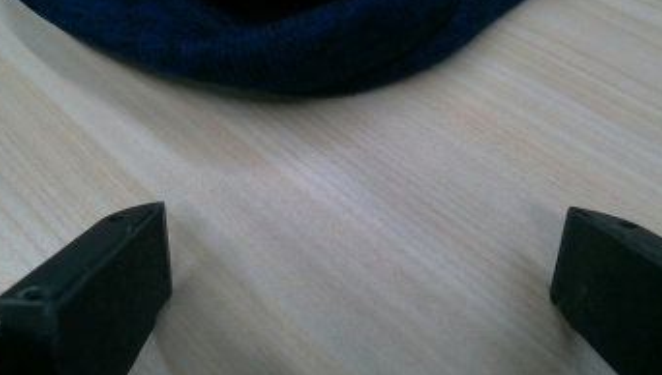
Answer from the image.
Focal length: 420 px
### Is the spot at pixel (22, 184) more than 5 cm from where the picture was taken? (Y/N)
Y.

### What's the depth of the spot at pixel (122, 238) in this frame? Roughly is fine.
7 cm.

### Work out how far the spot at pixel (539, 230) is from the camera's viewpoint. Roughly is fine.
11 cm.

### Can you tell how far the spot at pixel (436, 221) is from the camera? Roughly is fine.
11 cm.

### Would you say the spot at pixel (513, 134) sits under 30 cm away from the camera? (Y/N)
Y.

